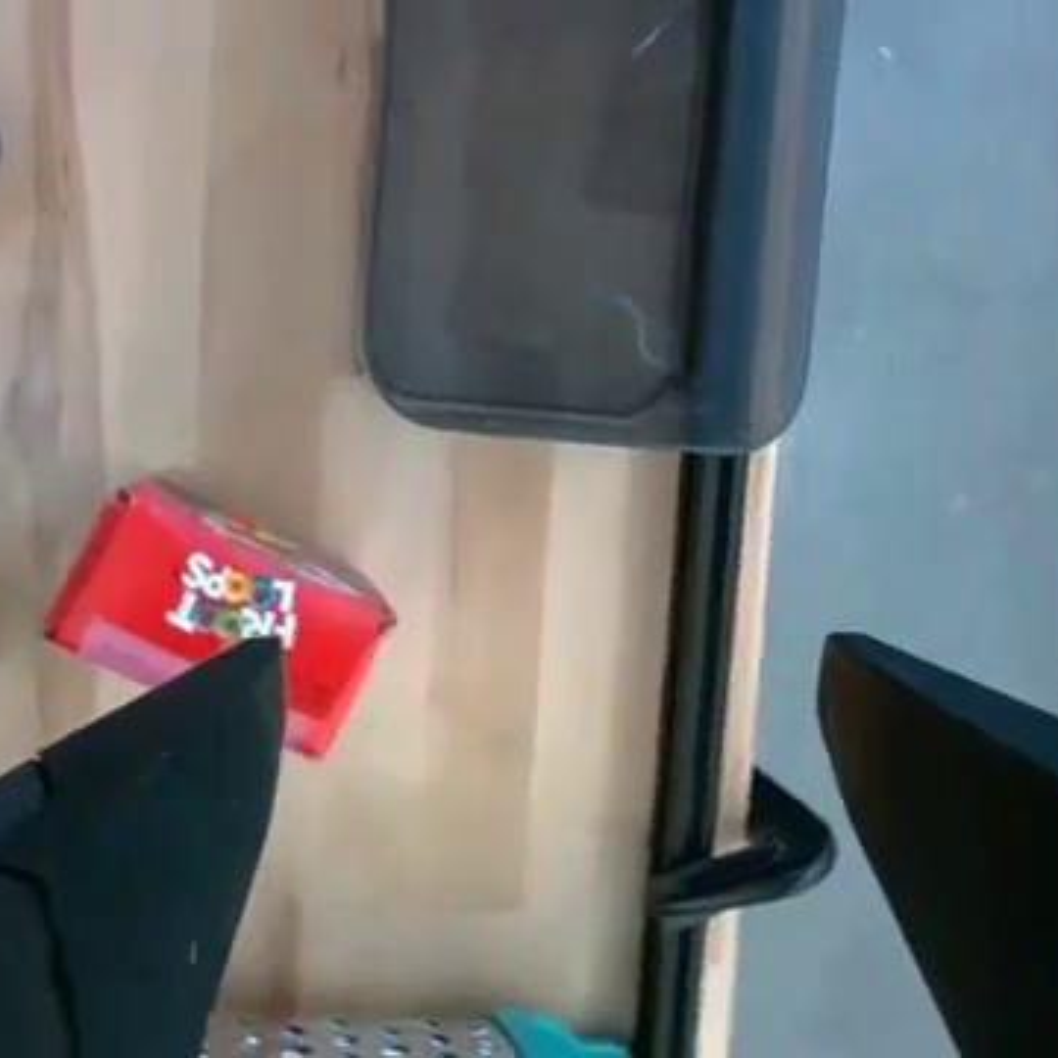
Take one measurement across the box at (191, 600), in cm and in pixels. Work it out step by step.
Real size ≈ 7.2 cm
Opposite edges: (81, 549), (366, 681)
Apparent size = √((366 - 81)² + (681 - 549)²) = 314 px
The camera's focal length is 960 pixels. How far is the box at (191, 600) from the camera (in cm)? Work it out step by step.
Depth = focal length × real size / apparent size = 960 × 7.2 / 314 = 22.0 cm
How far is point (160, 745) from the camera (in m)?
0.076
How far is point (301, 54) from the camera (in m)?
0.330
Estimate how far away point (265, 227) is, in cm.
33.4
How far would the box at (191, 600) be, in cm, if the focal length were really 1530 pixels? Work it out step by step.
Depth = focal length × real size / apparent size = 1530 × 7.2 / 314 = 35.1 cm
